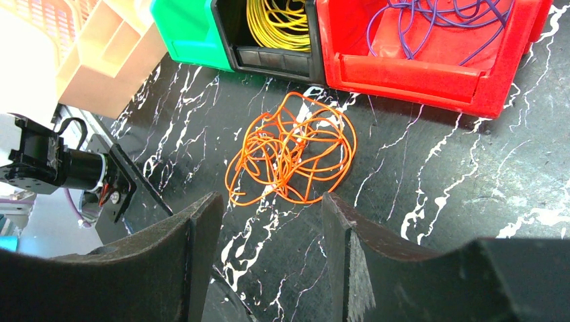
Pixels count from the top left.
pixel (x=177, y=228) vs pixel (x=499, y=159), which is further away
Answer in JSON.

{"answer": "pixel (x=499, y=159)"}

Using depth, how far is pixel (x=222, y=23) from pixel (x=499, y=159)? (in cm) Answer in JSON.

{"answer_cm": 25.2}

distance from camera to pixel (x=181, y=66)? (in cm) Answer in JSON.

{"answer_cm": 42.2}

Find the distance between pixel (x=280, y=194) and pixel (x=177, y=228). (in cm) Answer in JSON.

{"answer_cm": 18.4}

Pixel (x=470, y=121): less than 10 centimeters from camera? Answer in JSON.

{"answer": false}

